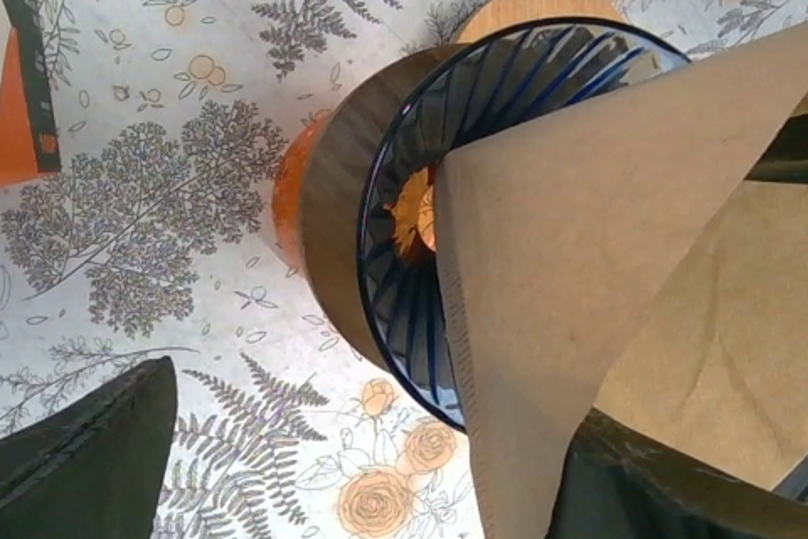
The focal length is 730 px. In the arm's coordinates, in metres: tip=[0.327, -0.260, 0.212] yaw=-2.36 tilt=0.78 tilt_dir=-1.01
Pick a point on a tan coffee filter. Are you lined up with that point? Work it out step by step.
Tan coffee filter: pixel (648, 278)
Going straight down, the gripper lands at: (255, 285)
Offset right in the image ≈ 0.034 m
Offset up in the image ≈ 0.027 m
Image right, in the arm's axes = (cos(yaw), sin(yaw)) = (cos(-2.36), sin(-2.36)) = (-0.710, -0.704)
Image up, in the arm's axes = (-sin(yaw), cos(yaw)) = (0.704, -0.710)
Move = offset right × image right + offset up × image up = 0.034 × (-0.710, -0.704) + 0.027 × (0.704, -0.710) = (-0.005, -0.043) m
New position = tip + move = (0.327, -0.260) + (-0.005, -0.043) = (0.322, -0.303) m
Distance to move = √((-0.005)² + (-0.043)²) = 0.043 m
Lined up (within 0.02 m)? 0.043 ≥ 0.02, so no
